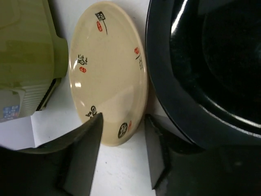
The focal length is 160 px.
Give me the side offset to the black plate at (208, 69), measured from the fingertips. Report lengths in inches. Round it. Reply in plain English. Should be 2 inches right.
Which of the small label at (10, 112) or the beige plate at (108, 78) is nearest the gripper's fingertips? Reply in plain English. That would be the beige plate.
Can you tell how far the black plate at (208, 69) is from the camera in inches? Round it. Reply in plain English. 4 inches.
